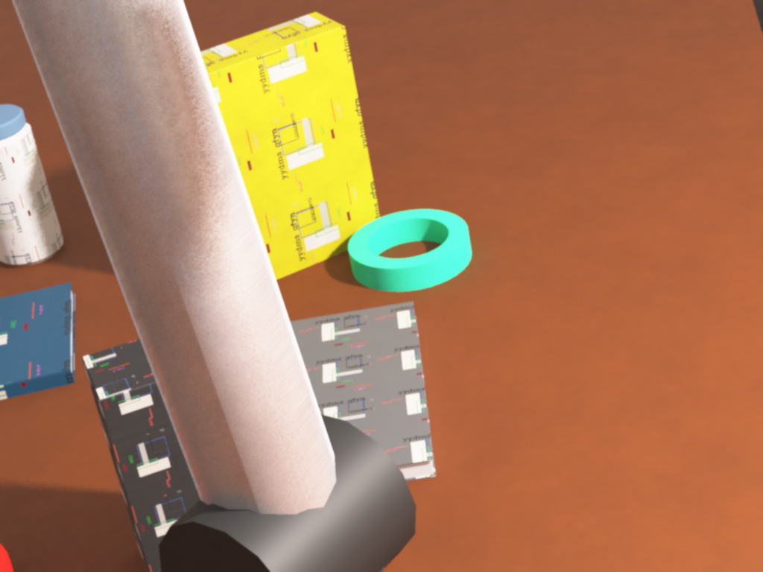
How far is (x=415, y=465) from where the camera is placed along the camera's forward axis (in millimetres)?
1210

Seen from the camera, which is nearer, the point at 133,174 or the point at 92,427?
the point at 133,174

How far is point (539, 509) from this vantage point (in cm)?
115.9

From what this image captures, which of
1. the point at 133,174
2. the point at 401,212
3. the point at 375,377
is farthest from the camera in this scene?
the point at 401,212

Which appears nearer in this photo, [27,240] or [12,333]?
[12,333]

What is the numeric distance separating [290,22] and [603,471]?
0.536 m

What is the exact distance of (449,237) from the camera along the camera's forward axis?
148.5cm

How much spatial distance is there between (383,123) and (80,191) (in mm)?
335

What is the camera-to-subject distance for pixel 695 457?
1.182 meters

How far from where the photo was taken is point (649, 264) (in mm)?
1432

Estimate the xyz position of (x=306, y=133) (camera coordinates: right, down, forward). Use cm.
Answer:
(-6.7, -13.7, 147.6)

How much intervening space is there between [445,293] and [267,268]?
603 mm

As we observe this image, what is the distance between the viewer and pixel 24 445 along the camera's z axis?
1.343 metres

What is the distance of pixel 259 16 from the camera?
2157 mm

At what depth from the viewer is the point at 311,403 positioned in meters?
0.885

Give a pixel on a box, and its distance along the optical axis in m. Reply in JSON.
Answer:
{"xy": [296, 137], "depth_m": 1.473}

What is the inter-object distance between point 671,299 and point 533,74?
0.533m

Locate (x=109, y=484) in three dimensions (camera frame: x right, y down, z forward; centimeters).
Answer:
(-21.1, 15.4, 127.4)
